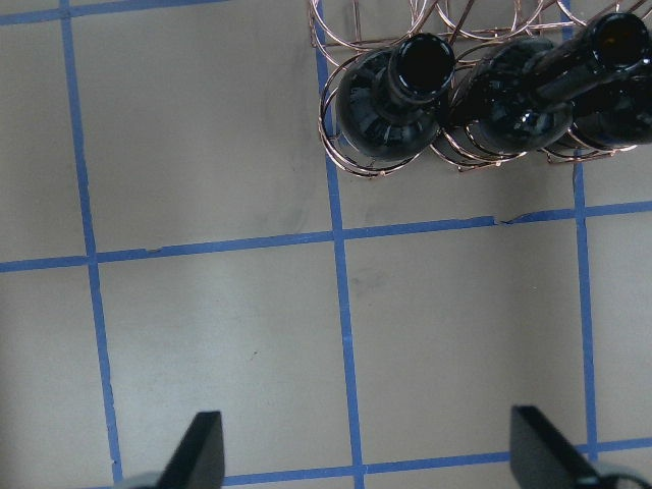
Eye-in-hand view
Q1. In this image, is the basket seen at 358,167 over 1000mm away from the camera? Reply YES or NO.
A1. NO.

Q2. In this image, is the wine seen at 381,107 over 200mm away from the camera? Reply YES or NO.
A2. YES.

Q3. In this image, is the point at 264,143 over 1000mm away from the camera? Reply YES or NO.
A3. NO.

